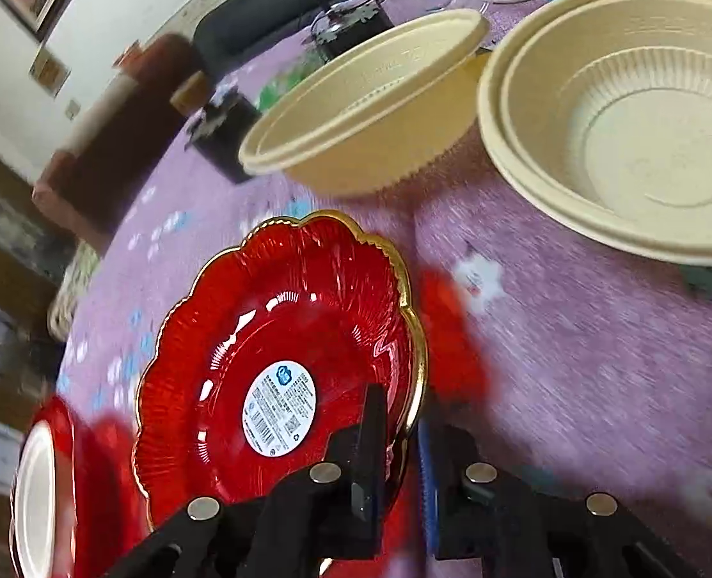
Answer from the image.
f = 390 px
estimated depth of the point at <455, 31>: 17.1 cm
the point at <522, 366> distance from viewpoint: 11.9 cm
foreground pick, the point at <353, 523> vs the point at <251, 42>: The point at <353, 523>
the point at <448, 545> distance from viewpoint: 6.3 cm
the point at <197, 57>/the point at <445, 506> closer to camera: The point at <445, 506>
